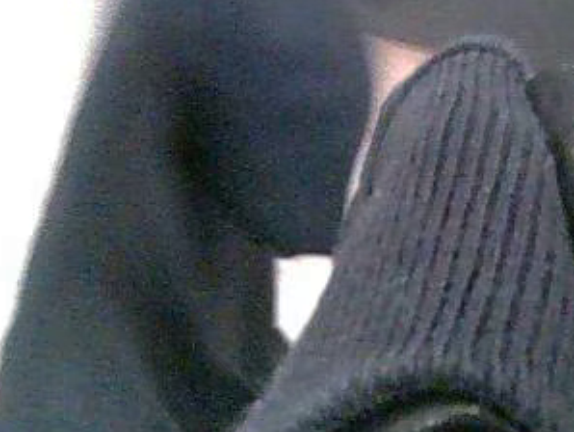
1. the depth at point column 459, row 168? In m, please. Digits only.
0.062
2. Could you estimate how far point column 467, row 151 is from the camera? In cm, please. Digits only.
6.3
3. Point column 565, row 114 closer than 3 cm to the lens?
no
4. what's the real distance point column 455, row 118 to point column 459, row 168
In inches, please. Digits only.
0.3
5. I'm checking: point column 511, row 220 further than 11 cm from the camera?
no
